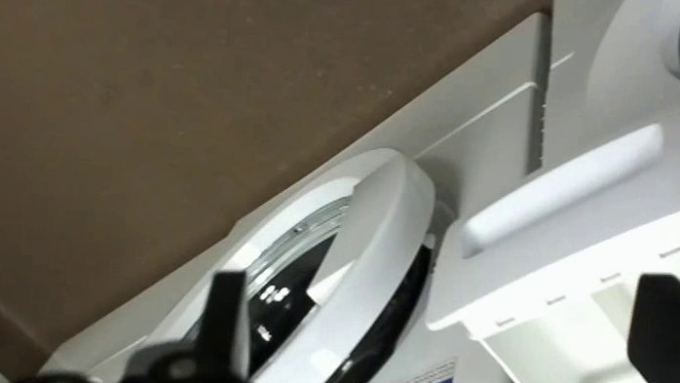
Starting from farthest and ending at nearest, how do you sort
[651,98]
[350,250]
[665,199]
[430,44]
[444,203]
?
[430,44]
[444,203]
[350,250]
[651,98]
[665,199]

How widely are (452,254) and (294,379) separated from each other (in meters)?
0.229

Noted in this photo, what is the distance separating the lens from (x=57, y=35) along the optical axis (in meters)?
1.375

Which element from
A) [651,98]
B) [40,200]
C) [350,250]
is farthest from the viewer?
[40,200]

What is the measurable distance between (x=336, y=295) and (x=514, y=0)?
2.391 ft

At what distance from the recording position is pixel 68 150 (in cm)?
152.3

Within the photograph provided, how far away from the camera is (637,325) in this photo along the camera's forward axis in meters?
0.159

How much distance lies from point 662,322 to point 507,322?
0.625 ft

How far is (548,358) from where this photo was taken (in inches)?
14.69

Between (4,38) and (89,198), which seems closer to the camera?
(4,38)

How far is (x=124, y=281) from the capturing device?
1.704m

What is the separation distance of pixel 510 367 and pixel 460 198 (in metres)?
0.379

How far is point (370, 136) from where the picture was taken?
1223mm

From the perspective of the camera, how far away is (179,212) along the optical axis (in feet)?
5.051

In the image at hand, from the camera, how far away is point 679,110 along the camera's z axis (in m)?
0.341

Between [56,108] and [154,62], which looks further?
[56,108]

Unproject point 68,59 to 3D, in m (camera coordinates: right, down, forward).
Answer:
(-0.538, -0.260, 1.400)

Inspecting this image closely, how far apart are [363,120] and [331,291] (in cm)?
77.0

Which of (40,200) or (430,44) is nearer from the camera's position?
(430,44)

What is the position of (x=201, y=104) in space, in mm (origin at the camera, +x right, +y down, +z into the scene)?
(-270, -167, 1377)

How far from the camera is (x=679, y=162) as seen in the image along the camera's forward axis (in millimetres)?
307

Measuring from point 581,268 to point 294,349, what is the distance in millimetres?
296

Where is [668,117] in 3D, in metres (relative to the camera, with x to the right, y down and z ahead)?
(0.151, -0.034, 0.341)
